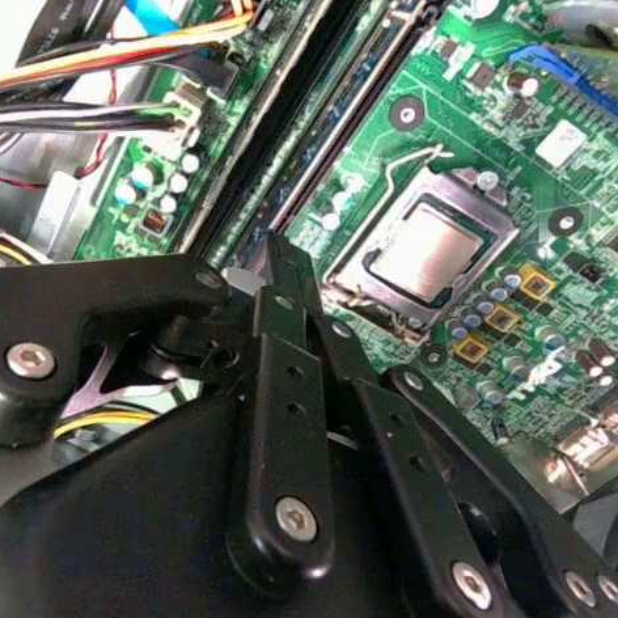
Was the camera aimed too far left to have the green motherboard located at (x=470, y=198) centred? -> yes
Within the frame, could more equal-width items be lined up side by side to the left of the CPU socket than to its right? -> yes
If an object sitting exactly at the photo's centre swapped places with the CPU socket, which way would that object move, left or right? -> right
